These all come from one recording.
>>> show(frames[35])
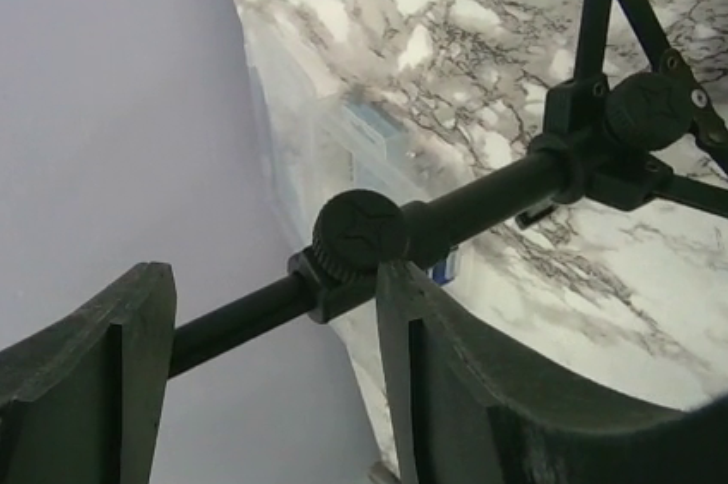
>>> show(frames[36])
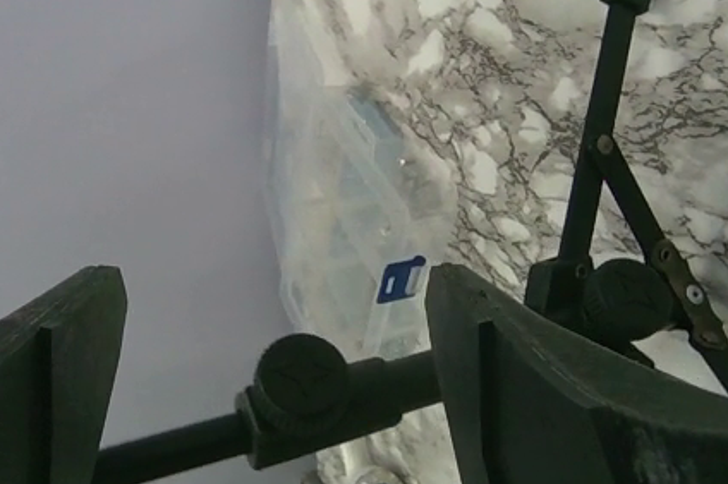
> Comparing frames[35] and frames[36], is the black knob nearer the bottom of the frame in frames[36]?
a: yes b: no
a
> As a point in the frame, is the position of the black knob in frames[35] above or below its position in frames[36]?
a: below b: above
b
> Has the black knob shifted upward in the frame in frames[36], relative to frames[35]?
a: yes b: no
b
